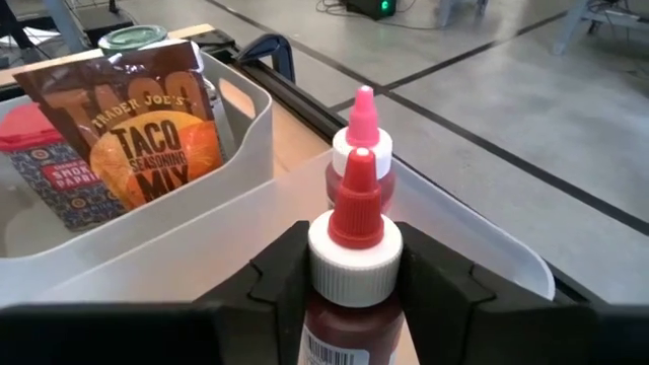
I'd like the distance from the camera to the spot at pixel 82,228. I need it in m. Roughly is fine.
0.24 m
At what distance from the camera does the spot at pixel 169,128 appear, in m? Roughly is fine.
0.19 m
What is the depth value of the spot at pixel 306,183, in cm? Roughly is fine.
19 cm
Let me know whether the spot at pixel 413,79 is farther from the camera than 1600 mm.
yes
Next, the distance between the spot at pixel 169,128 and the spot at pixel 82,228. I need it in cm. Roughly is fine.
12 cm
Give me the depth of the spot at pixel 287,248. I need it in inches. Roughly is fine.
3 in
